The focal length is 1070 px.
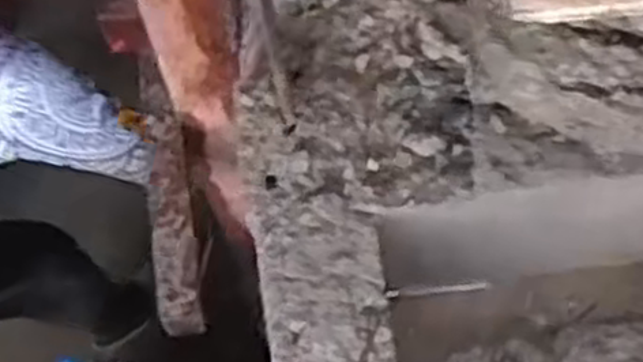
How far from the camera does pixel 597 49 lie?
81.3 centimetres

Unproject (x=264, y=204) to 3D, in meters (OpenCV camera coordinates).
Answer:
(-0.045, 0.019, 0.852)

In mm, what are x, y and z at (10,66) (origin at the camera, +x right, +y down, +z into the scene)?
(-397, -147, 1365)

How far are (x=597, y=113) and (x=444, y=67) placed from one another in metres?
0.136

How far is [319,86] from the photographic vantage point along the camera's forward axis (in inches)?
34.98

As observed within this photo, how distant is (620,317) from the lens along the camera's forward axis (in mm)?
1007

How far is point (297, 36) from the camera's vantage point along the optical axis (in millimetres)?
903

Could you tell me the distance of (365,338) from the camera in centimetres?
81.4

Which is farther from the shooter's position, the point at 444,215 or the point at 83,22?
the point at 83,22

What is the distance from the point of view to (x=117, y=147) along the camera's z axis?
1474 mm

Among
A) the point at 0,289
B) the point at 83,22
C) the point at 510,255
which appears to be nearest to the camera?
the point at 510,255

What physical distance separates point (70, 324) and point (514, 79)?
1.468 metres

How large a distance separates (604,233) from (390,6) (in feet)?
0.937

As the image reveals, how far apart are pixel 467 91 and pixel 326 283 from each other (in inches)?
7.91

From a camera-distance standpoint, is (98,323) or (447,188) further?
(98,323)

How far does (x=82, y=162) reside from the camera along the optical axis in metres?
1.477

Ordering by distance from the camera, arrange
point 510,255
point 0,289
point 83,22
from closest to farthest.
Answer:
point 510,255
point 83,22
point 0,289

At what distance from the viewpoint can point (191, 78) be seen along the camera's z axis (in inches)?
39.92

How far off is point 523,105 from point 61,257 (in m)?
1.401

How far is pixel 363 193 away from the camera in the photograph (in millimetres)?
864

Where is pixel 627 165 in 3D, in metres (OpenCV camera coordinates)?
(0.244, -0.012, 0.844)

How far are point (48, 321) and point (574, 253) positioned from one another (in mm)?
1319

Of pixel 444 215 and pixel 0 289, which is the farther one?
pixel 0 289
